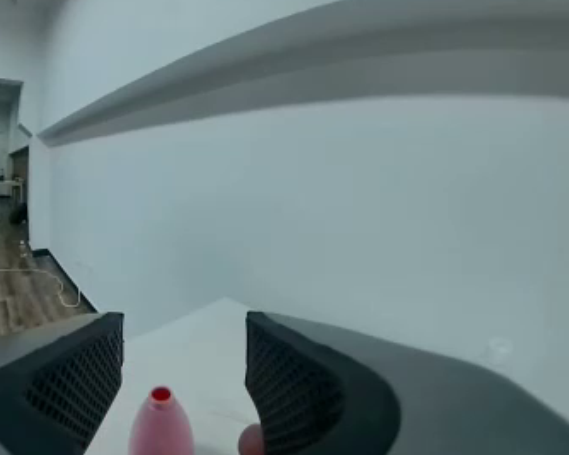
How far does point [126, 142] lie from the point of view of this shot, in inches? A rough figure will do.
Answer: 43 in
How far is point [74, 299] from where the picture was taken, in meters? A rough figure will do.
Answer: 1.64 m
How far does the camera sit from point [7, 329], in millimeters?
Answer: 1040 mm
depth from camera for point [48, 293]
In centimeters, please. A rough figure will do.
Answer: 157 cm
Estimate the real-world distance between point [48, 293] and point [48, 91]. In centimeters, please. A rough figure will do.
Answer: 194 cm
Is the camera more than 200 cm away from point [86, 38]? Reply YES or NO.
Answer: NO
